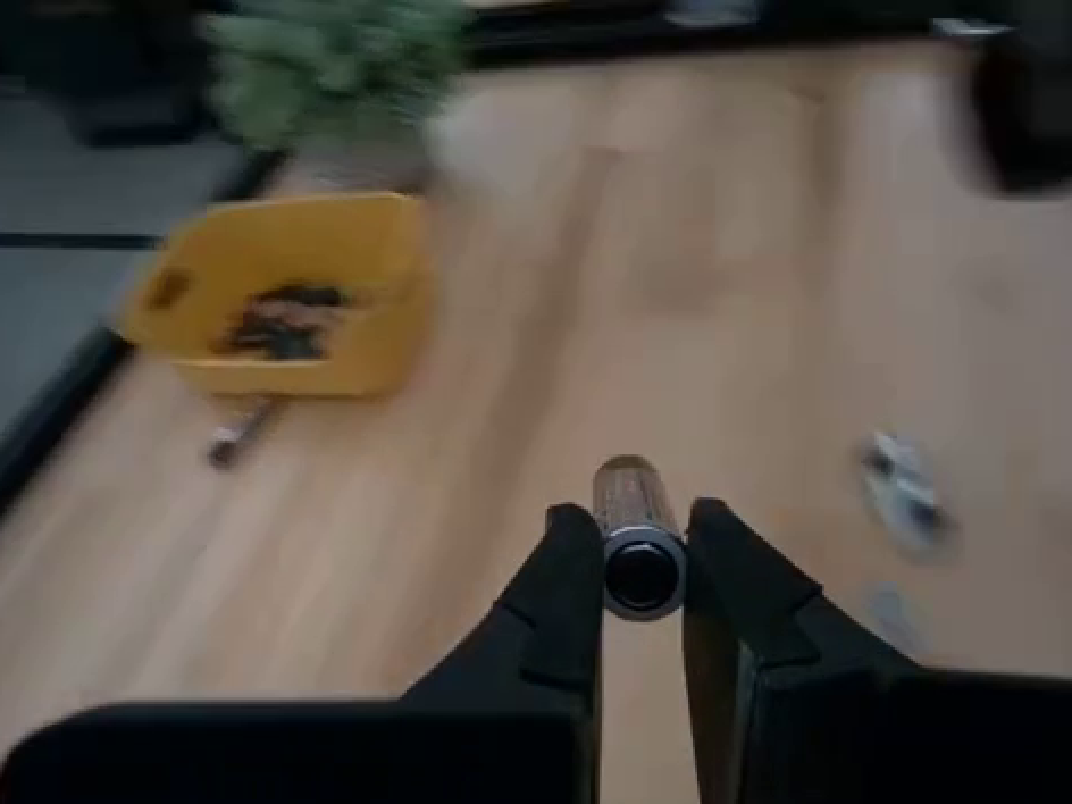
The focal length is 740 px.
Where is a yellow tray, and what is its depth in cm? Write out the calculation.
Pixel: (339, 241)
Opposite edges: (132, 294), (430, 294)
Apparent size = 430 - 132 = 298 px
True size: about 16.1 cm
Distance = focal length * true size / apparent size = 740 * 16.1 / 298 = 40.0 cm
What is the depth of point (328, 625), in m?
0.304
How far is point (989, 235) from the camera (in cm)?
36.1
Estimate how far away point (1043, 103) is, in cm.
14.9
